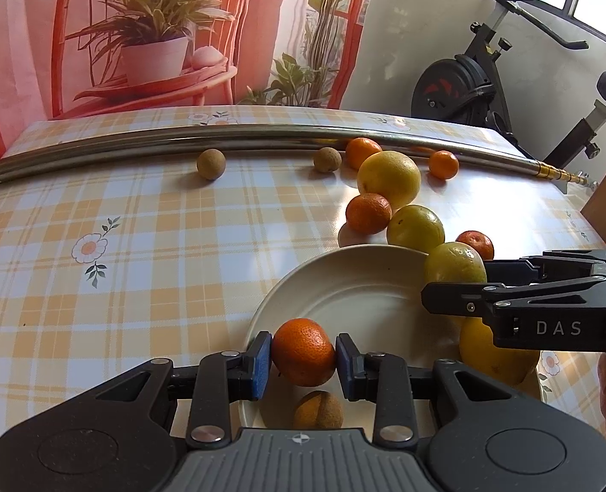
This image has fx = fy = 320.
> Work out how far the small orange mandarin at pixel (304, 352) is from the camera's viewpoint. Measure in inches. Answer in JSON.
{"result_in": 5.3}
> Say the depth of the checked bench at pixel (115, 248). Measure in inches. Answer in JSON.
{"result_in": 8.4}
> Answer this for the image: the surface at (333, 283) closer to the camera than the surface at (270, 75)? Answer in JSON.
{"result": true}
> The cream plate at pixel (351, 282) — depth? Measure in inches. Answer in JSON.
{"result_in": 8.5}
> Camera distance of the surface at (414, 1)? Measure in inches. Answer in JSON.
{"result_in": 42.8}
